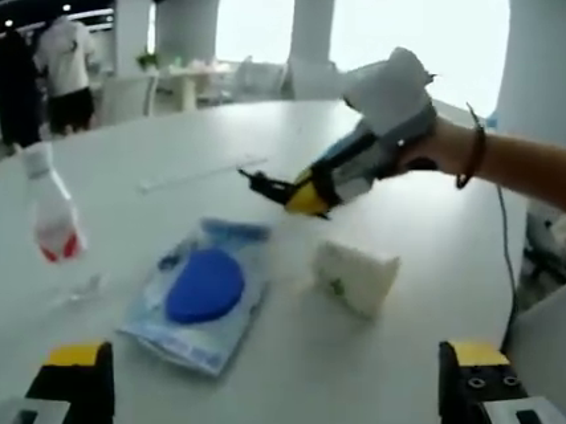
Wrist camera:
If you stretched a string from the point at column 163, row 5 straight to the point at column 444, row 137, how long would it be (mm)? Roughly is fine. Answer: About 6738 mm.
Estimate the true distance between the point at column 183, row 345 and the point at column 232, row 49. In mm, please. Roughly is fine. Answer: About 4418 mm.
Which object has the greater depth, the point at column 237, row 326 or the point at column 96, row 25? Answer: The point at column 96, row 25.
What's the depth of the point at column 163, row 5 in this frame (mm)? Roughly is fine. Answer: About 4497 mm.
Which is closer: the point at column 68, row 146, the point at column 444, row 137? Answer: The point at column 444, row 137.
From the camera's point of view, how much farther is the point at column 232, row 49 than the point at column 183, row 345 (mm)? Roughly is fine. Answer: About 3515 mm.
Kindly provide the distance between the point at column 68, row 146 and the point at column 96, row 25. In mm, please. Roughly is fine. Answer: About 5594 mm.
